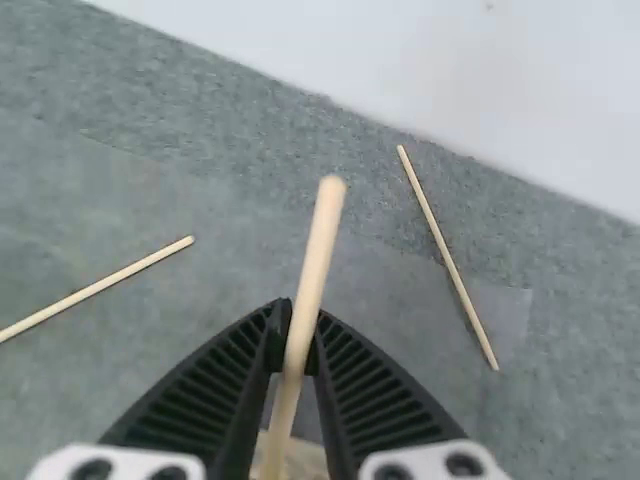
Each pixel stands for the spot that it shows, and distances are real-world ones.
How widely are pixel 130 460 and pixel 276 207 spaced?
0.284m

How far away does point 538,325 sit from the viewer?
1.219 feet

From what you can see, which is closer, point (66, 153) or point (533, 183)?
point (66, 153)

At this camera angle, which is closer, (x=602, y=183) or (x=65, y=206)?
(x=65, y=206)

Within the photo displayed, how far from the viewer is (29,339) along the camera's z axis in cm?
28.2

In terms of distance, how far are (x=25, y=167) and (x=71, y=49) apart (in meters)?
0.106

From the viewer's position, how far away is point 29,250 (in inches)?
11.82

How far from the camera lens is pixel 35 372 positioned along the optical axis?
10.90 inches

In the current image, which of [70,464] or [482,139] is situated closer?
[70,464]

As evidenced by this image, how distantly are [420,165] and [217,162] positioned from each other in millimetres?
173

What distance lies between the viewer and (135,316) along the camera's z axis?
11.81 inches

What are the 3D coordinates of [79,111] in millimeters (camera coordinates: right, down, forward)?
(-177, -94, 342)

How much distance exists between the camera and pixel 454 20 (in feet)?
1.038

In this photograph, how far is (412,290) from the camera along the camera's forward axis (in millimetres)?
356

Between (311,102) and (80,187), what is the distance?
194mm

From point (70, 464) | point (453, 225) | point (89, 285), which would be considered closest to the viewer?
point (70, 464)

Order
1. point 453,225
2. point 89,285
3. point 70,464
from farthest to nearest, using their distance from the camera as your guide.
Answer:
point 453,225 → point 89,285 → point 70,464

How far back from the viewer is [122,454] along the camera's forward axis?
7.4 centimetres

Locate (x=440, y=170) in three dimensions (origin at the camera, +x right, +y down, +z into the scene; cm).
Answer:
(11.0, -5.8, 40.0)

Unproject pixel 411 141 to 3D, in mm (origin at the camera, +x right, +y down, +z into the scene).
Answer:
(85, -84, 403)

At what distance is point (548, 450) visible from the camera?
33.8 centimetres

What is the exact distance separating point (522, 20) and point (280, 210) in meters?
0.214
